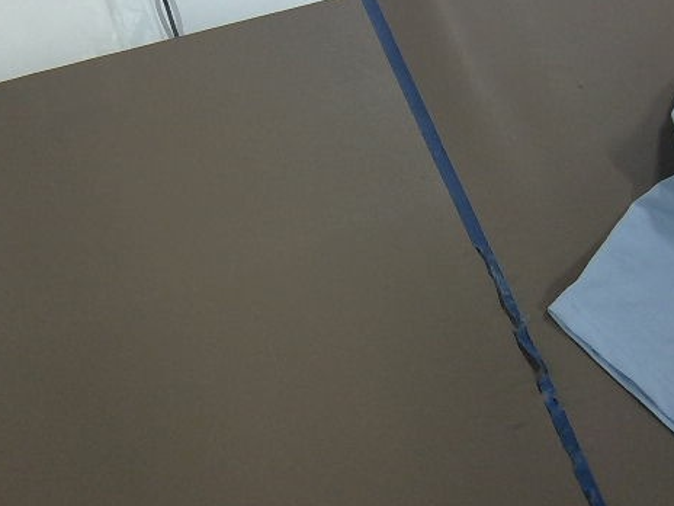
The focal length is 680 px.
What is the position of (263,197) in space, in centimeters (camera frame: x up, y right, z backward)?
(3.5, -4.6, -42.4)

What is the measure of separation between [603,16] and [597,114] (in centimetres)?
8.2

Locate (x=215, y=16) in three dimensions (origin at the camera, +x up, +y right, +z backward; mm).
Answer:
(202, -104, -569)

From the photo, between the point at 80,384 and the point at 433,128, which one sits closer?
the point at 80,384

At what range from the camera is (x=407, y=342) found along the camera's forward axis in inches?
16.38

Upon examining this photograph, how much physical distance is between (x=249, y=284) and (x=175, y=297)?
0.04 metres

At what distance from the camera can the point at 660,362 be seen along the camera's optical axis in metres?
0.44

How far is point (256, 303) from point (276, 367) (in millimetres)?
40

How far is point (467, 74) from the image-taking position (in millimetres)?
475

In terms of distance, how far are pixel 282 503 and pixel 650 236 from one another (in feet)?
0.97

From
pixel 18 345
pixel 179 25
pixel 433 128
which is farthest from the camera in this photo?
pixel 179 25

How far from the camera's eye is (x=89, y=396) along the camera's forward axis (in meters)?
0.37

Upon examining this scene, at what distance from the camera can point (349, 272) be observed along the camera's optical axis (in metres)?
0.42

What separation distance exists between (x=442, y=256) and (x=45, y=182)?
0.823 feet

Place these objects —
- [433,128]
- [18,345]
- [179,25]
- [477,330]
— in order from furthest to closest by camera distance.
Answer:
[179,25] > [433,128] > [477,330] > [18,345]

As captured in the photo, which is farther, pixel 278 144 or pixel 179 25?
pixel 179 25

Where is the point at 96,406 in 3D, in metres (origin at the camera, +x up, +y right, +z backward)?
(-0.086, -0.135, -0.372)

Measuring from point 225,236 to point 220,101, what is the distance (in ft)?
0.30

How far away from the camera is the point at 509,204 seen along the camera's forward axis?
0.46 m

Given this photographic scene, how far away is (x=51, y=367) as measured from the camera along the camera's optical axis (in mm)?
373

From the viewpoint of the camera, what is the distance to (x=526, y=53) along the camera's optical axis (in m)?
0.49

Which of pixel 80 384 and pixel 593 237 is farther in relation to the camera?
pixel 593 237

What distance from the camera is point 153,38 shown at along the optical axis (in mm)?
551
